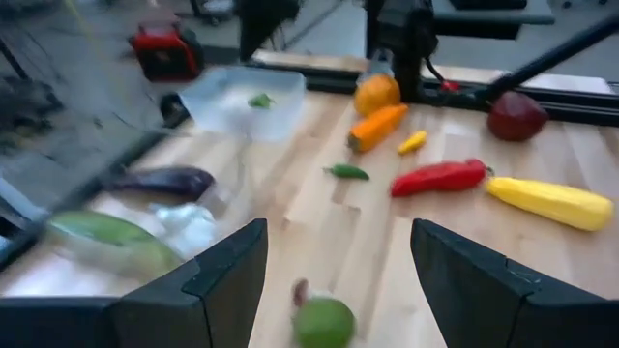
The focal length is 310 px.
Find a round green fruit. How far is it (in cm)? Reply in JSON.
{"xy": [325, 318], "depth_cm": 25.6}
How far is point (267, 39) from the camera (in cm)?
37.4
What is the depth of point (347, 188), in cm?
42.3
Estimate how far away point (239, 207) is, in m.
0.41
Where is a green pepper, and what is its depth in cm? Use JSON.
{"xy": [344, 170], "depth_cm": 43.5}
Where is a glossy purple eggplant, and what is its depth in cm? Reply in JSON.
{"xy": [184, 182], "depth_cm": 39.9}
